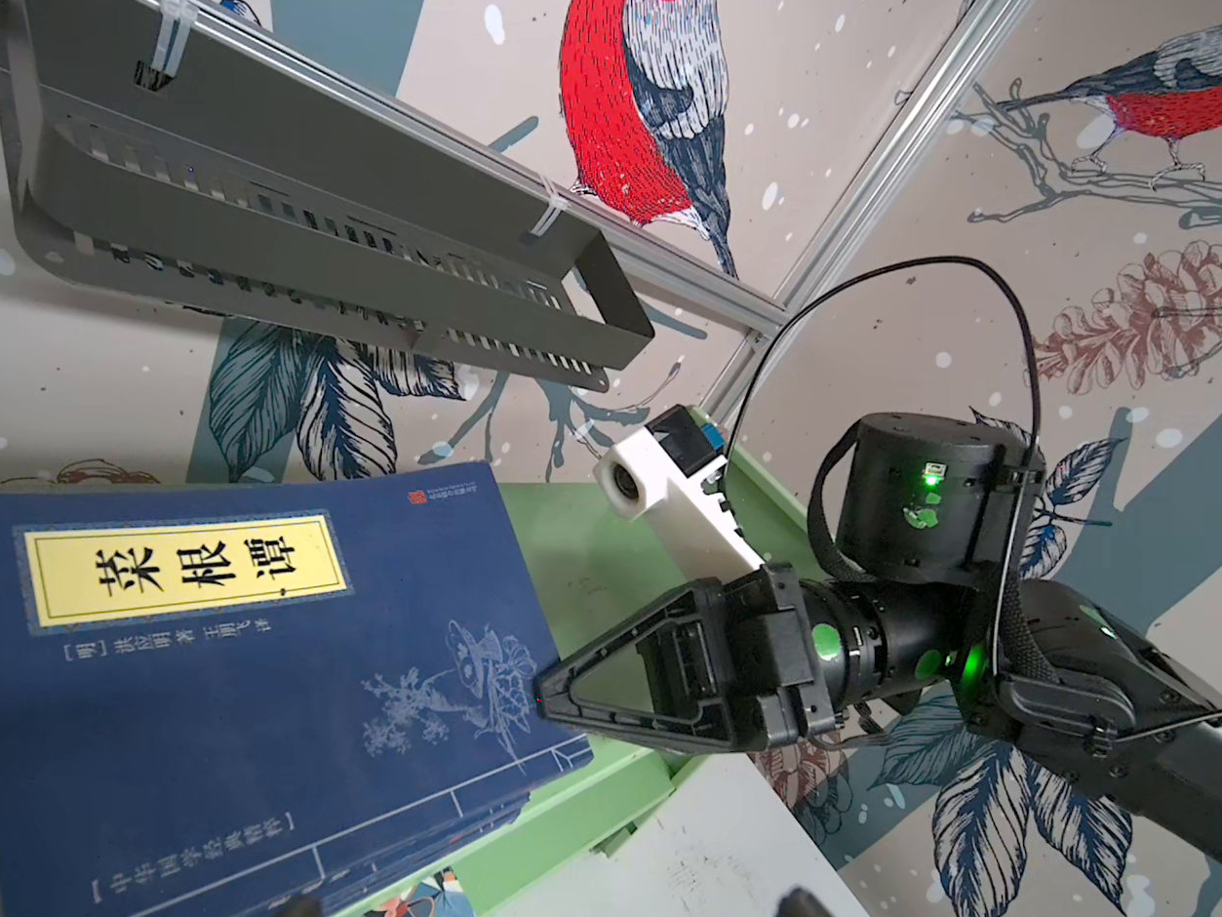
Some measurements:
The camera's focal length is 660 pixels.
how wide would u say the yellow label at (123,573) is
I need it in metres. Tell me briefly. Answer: The true width of the yellow label at (123,573) is 0.030 metres.
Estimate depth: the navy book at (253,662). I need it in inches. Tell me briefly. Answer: The z-distance from the camera to the navy book at (253,662) is 8.5 inches.
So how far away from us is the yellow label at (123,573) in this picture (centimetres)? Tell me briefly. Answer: The yellow label at (123,573) lies at roughly 20.9 centimetres from the camera.
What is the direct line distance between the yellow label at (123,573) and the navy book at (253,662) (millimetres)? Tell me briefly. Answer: distance from the yellow label at (123,573) to the navy book at (253,662) is roughly 48 millimetres
